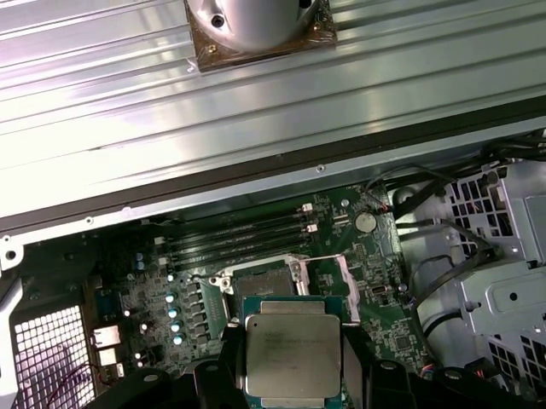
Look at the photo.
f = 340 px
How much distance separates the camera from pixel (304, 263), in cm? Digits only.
33.2

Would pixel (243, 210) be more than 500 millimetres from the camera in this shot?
no

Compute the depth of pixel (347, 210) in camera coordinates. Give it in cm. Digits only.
34.2

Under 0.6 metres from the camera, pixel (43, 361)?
yes

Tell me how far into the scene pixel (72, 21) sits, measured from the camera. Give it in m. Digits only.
0.389

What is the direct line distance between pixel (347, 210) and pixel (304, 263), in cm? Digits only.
6.9

